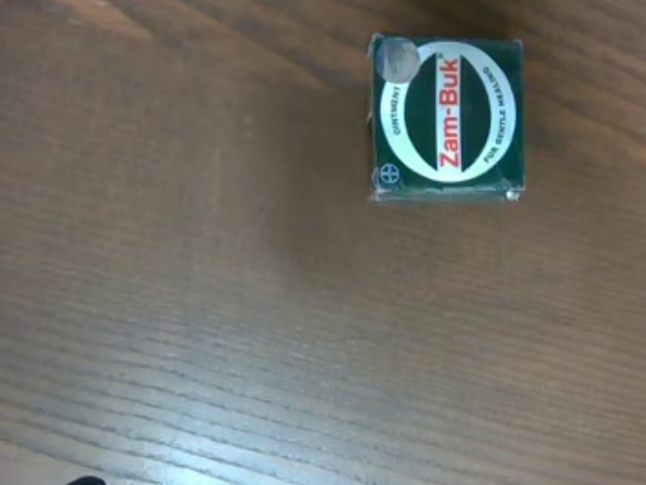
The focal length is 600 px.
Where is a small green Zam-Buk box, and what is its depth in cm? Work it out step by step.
Position in the image: (449, 81)
Endpoints: (447, 39), (447, 200)
Apparent span = 200 − 39 = 161 px
True span ≈ 6.4 cm
Depth = focal length × true span / apparent span = 600 × 6.4 / 161 = 23.9 cm
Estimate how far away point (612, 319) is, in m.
0.28
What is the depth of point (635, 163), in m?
0.28
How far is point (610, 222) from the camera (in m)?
0.28
